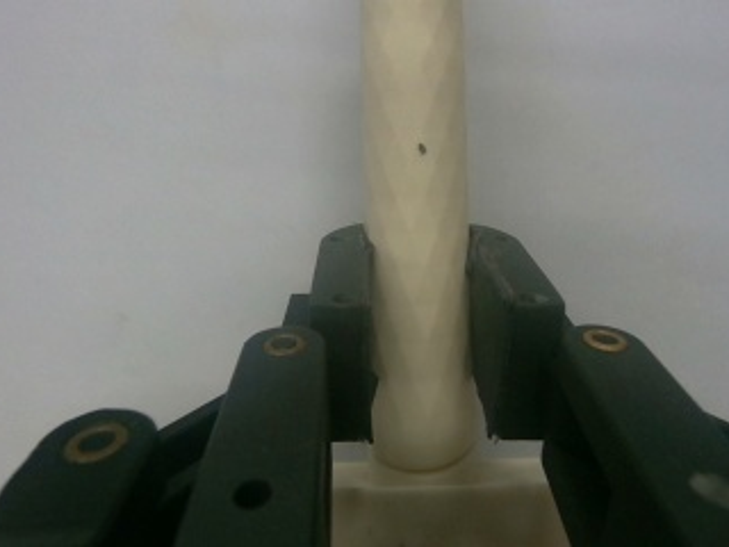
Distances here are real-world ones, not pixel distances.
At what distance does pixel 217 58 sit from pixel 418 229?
10.2cm

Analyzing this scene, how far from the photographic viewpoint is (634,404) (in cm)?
5.9

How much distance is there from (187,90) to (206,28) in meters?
0.024

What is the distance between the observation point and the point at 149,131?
0.147 m

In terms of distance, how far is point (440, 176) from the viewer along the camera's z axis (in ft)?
0.305

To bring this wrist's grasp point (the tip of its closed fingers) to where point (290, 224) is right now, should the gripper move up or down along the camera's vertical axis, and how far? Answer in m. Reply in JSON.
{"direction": "up", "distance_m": 0.019}

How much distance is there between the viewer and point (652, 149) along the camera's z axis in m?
0.129

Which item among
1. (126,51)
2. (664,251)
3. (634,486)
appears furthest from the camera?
(126,51)

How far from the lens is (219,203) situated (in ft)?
0.447

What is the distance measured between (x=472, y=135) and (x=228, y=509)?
0.379 feet

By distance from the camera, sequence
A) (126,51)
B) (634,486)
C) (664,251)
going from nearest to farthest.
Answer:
(634,486) < (664,251) < (126,51)

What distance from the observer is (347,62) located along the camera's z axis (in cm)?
14.8

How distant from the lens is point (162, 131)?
147mm

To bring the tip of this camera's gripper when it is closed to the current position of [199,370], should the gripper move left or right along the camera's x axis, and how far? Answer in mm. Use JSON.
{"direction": "left", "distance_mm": 52}

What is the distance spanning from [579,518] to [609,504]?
0.015 metres

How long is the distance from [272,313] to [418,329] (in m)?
0.047

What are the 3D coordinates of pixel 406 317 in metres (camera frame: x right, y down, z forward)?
(0.008, 0.008, 0.091)

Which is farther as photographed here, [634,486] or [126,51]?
[126,51]

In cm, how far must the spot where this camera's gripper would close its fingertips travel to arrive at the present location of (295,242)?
3.8

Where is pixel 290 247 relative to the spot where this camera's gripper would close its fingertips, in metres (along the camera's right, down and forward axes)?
(-0.031, -0.013, 0.018)

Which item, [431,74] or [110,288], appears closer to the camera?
[431,74]

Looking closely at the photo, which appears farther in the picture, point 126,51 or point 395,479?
point 126,51

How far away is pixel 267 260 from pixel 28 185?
0.252ft

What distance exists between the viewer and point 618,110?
134mm

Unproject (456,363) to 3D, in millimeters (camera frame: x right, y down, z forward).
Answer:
(17, 17, 92)

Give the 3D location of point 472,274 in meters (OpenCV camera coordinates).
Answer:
(0.020, 0.000, 0.093)

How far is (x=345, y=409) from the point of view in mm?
79
